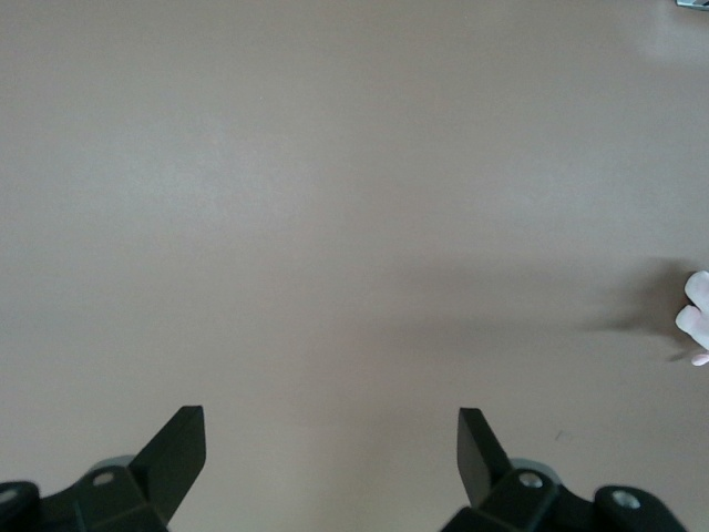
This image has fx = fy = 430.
How far is pixel 571,331 from where the picture was taken?
a: 0.36 meters b: 2.18 meters c: 0.65 meters d: 1.20 meters

c

Work out how far pixel 183,218 is from the camera's viewpoint.
a: 0.33 meters b: 0.61 meters c: 1.14 meters d: 0.17 meters

b

Length of the straight line joining pixel 30,351 and pixel 605,50?
a: 0.94 meters b: 1.65 meters

a

What's the distance from my viewpoint to pixel 505,164?
a: 0.90 meters b: 0.62 meters

b

Work out how far pixel 189,80 is from the camera's viewpoint.
a: 0.59 meters b: 0.39 meters c: 0.26 meters

a

Give me the depth of pixel 602,255.
a: 0.19 meters b: 0.64 meters c: 0.35 meters d: 0.10 meters

b

